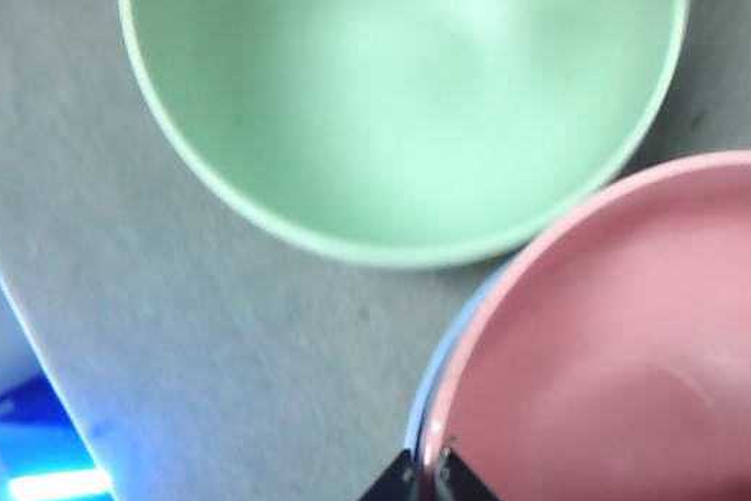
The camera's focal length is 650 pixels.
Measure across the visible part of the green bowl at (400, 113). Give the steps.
Actual size ≈ 12.2 cm
Edges: (164, 133), (643, 133)
Size in pixels = 643 − 164 = 479 px
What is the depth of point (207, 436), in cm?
23.5
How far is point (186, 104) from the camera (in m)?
0.18
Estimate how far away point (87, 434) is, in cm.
23.3
